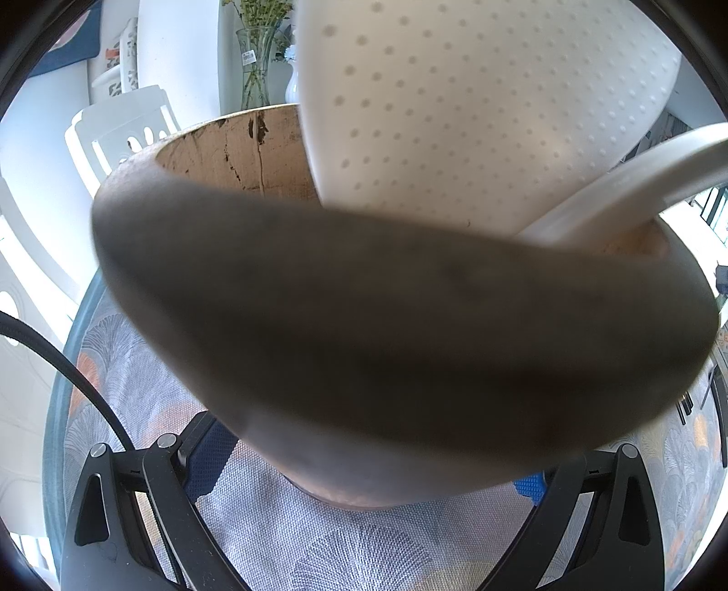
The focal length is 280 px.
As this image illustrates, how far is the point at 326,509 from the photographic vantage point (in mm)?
87

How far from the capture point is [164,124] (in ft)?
1.396

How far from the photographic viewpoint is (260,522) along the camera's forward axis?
80 mm

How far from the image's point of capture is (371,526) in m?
0.084

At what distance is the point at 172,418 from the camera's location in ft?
0.347

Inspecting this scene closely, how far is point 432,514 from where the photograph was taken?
0.290 feet

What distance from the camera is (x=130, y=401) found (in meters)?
0.107

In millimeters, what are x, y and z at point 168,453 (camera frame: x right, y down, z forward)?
(-55, 43, 57)

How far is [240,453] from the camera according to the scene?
0.101 meters

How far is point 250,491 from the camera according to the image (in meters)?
0.089

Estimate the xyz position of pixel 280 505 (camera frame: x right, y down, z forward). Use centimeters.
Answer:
(-3.2, 8.0, 8.6)

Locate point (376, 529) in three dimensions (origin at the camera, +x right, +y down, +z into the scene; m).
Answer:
(0.006, 0.089, 0.083)
